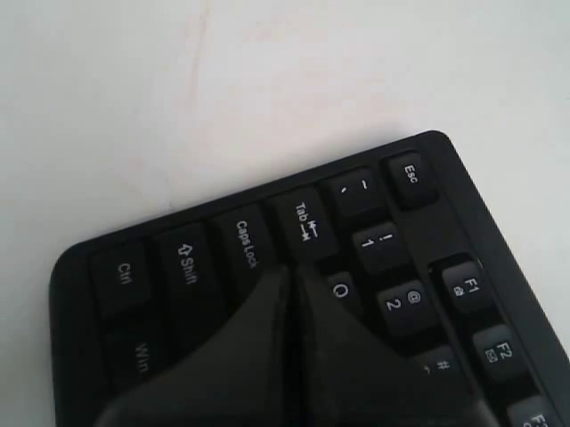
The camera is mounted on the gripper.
Estimate the distance that separates the spot at (356,299) and the spot at (322,321). Give it in cm.
4.8 cm
Point to a keyboard.
(402,223)
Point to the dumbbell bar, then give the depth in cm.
Dumbbell bar not found
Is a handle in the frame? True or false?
False
